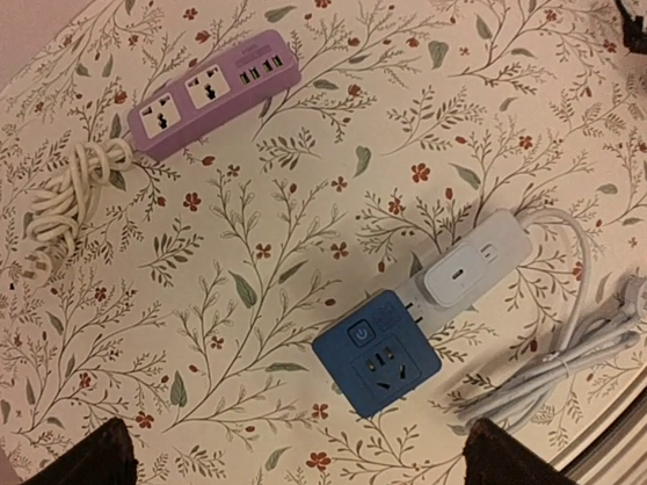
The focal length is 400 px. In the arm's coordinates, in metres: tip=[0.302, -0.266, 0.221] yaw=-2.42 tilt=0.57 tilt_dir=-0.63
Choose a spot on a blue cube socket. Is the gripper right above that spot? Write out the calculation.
Blue cube socket: at (376, 353)
Where the gripper would land: (330, 362)
Error right in the picture: about 0.027 m
Error up in the picture: about 0.005 m
Picture right, in the arm's axes = (cos(yaw), sin(yaw)) = (cos(-2.42), sin(-2.42)) = (-0.751, -0.661)
Picture up, in the arm's axes = (-sin(yaw), cos(yaw)) = (0.661, -0.751)
Move = error right * picture right + error up * picture up = 0.027 * (-0.751, -0.661) + 0.005 * (0.661, -0.751) = (-0.017, -0.022) m
New position = tip + move = (0.302, -0.266) + (-0.017, -0.022) = (0.285, -0.288) m
Length of the move = sqrt((-0.017)^2 + (-0.022)^2) = 0.028 m
Lined up (within 0.02 m)? 0.028 >= 0.02, so no
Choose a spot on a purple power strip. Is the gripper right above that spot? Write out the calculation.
Purple power strip: at (257, 69)
Where the gripper would land: (330, 362)
Error right in the picture: about -0.061 m
Error up in the picture: about 0.227 m
Picture right, in the arm's axes = (cos(yaw), sin(yaw)) = (cos(-2.42), sin(-2.42)) = (-0.751, -0.661)
Picture up, in the arm's axes = (-sin(yaw), cos(yaw)) = (0.661, -0.751)
Move = error right * picture right + error up * picture up = -0.061 * (-0.751, -0.661) + 0.227 * (0.661, -0.751) = (0.196, -0.130) m
New position = tip + move = (0.302, -0.266) + (0.196, -0.130) = (0.498, -0.396) m
Length of the move = sqrt(0.196^2 + (-0.130)^2) = 0.235 m
Lined up (within 0.02 m)? 0.235 >= 0.02, so no
